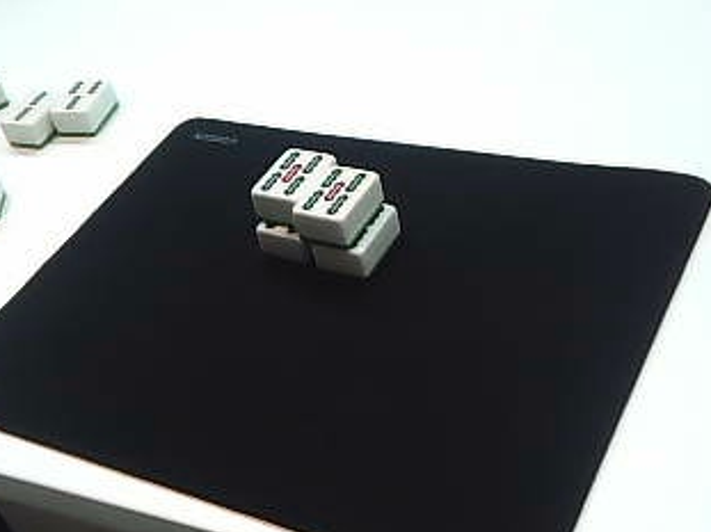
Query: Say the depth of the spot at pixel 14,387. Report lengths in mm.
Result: 558 mm, roughly.
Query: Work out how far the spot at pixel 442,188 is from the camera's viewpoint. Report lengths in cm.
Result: Approximately 62.7 cm.
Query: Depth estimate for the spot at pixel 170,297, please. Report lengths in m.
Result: Approximately 0.592 m.
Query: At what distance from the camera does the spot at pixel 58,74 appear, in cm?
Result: I'd estimate 84.4 cm.
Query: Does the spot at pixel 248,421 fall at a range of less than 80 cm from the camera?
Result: Yep
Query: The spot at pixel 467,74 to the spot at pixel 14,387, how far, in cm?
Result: Roughly 36.8 cm.
